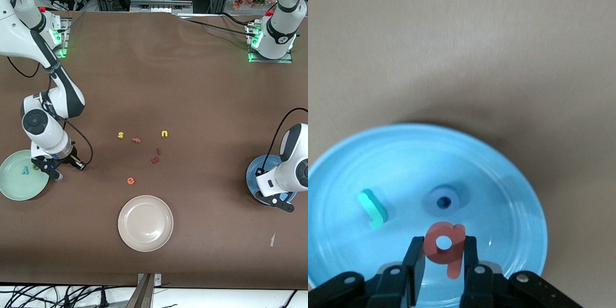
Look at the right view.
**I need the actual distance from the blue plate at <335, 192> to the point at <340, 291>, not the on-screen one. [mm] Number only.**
109

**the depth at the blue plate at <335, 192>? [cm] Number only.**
19.3

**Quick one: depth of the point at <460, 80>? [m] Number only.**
0.181

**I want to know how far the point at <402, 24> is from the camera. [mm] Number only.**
170

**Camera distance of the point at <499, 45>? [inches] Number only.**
6.9

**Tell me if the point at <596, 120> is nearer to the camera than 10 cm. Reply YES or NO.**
NO

